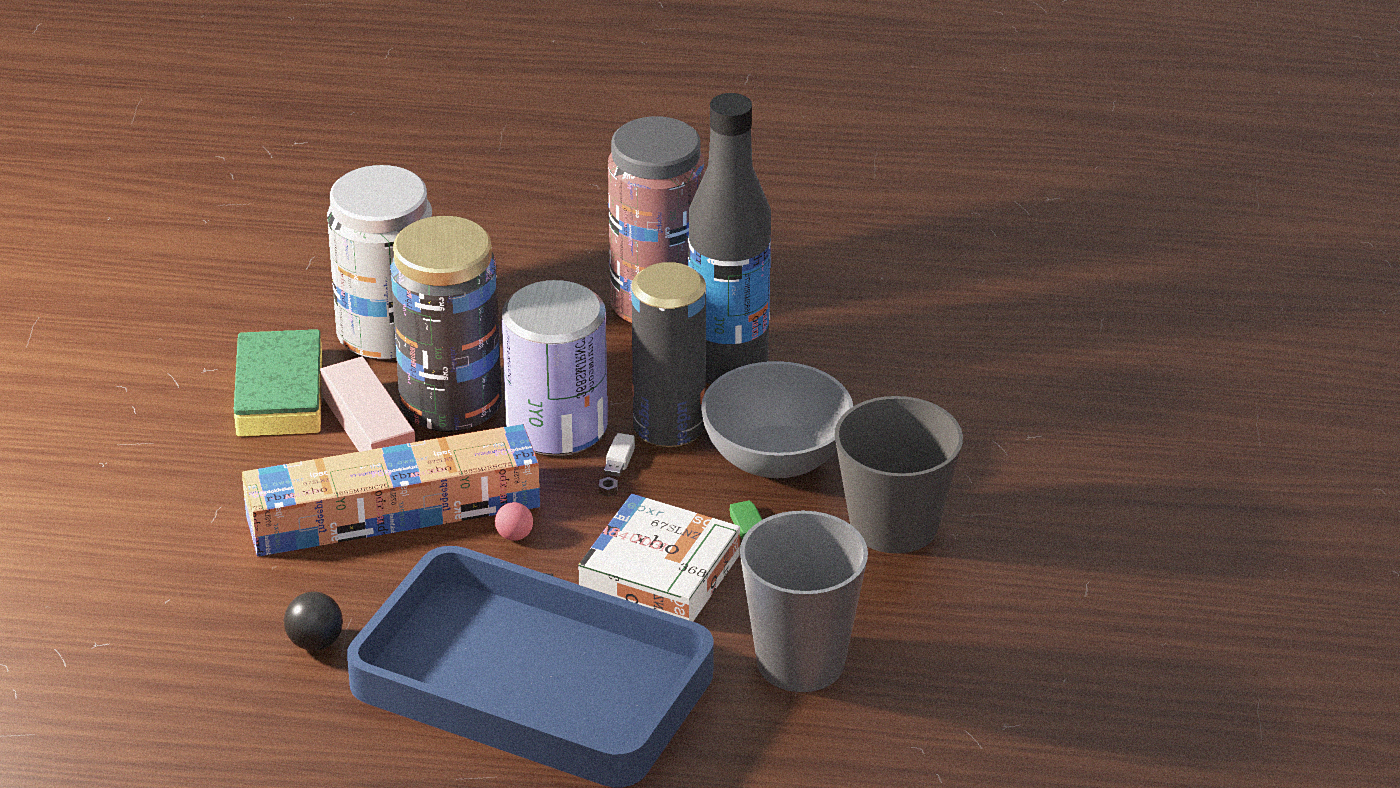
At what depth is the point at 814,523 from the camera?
225.5cm

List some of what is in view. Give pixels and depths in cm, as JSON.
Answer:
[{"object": "nut", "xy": [608, 486], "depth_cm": 242.7}, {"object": "can", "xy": [556, 366], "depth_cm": 239.9}]

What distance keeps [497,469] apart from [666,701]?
255 mm

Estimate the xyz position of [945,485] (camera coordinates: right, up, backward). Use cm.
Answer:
(17.0, -6.3, -234.1)

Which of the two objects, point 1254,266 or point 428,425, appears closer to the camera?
point 428,425

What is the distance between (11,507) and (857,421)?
1.985 ft

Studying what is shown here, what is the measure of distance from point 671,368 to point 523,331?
110 millimetres

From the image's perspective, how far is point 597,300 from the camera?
2420 millimetres

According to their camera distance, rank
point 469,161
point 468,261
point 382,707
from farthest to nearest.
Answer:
1. point 469,161
2. point 468,261
3. point 382,707

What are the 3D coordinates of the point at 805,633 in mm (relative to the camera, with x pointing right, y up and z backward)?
(69, -157, -2216)

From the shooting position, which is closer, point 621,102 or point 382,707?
point 382,707

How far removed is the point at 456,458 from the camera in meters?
2.38

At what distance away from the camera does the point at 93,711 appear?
7.354 feet

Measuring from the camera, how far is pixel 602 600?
7.500ft

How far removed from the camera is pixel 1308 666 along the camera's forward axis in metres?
2.28

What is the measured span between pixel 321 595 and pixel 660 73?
29.37 inches

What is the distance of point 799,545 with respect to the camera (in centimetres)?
226.4

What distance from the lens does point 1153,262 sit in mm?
2647
